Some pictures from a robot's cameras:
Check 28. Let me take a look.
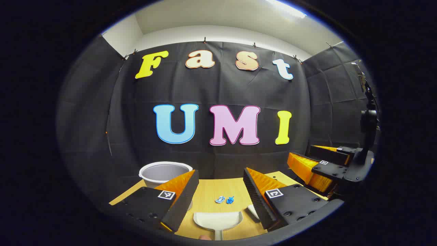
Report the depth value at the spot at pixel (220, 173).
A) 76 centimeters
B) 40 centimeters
A)
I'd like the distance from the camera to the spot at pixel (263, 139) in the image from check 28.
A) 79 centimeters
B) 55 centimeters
A)
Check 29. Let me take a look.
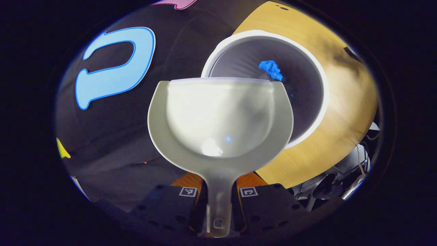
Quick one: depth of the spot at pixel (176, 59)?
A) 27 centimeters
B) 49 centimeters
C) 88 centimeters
A)
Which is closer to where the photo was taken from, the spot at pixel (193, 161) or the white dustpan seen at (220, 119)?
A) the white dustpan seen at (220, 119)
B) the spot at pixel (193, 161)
B)
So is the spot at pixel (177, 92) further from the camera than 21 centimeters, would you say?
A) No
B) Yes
A)
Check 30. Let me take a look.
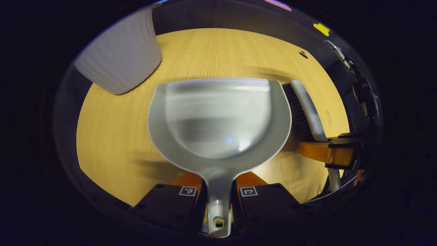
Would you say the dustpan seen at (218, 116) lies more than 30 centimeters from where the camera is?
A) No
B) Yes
A)
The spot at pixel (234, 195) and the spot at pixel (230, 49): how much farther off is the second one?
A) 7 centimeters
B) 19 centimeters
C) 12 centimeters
C)
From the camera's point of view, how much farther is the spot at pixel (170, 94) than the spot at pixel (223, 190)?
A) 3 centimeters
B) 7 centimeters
B)
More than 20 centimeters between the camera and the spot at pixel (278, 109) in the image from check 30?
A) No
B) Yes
A)
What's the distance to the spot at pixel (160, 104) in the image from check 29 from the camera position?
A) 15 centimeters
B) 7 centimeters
A)
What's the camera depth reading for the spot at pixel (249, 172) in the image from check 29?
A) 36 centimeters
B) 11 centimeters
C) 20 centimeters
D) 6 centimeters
B)
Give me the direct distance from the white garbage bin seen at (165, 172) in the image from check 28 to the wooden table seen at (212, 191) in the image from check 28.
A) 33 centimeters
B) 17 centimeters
A)
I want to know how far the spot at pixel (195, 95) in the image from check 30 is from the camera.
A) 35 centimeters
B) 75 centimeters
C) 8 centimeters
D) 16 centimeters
D)
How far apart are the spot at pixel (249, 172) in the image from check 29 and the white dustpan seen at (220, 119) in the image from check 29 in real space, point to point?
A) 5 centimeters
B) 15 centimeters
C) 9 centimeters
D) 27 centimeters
C)
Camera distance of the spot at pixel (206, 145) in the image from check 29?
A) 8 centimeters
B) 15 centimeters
B)
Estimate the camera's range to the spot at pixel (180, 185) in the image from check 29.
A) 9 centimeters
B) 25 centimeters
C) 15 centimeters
A)
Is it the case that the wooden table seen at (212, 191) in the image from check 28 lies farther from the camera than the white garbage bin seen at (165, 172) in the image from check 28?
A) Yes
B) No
A)
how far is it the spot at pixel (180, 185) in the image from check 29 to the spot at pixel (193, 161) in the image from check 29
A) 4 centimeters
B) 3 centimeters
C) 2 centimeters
A)
